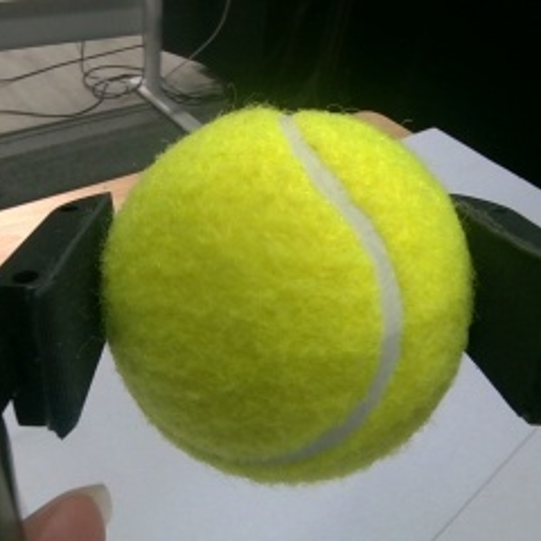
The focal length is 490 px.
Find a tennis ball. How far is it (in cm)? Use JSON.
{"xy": [287, 262], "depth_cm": 7.4}
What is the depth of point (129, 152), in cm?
179.1
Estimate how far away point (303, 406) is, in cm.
7.7
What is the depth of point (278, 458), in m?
0.083
